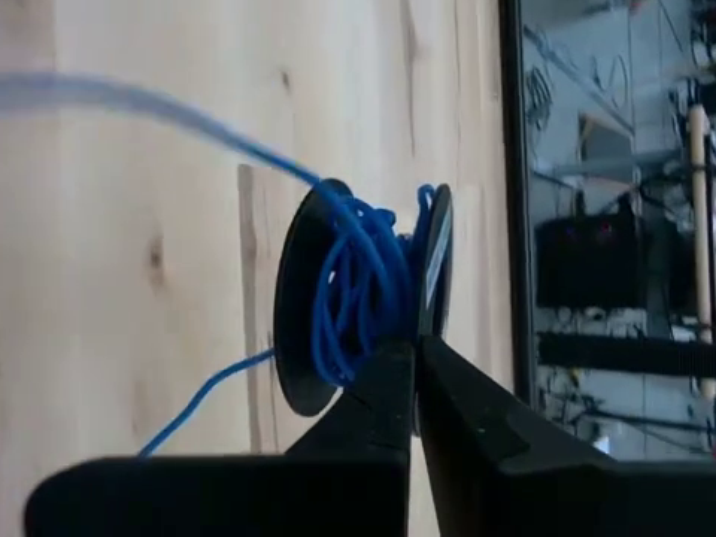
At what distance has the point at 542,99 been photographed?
106.37 inches

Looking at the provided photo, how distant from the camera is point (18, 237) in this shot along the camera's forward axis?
200mm

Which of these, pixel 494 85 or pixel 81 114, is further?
pixel 494 85

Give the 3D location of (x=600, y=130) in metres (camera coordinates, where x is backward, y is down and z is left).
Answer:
(-3.419, -0.993, -1.746)

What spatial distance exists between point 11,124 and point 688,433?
116.65 inches

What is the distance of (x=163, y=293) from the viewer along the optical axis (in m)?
0.245

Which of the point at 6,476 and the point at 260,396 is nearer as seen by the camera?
the point at 6,476

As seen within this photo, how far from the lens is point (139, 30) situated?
238 millimetres

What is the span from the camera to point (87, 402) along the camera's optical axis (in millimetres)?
217

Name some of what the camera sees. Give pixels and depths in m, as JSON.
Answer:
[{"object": "dark spool", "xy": [296, 321], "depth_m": 0.129}]

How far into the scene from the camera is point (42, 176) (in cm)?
20.6

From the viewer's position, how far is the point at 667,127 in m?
3.442

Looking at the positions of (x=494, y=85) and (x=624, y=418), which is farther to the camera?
(x=624, y=418)

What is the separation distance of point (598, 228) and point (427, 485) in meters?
2.324

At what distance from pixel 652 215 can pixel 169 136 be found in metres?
2.523

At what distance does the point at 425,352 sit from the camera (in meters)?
0.093

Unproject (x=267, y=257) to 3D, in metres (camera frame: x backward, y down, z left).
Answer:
(-0.294, -0.007, 0.054)

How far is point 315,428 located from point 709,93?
432.8 centimetres
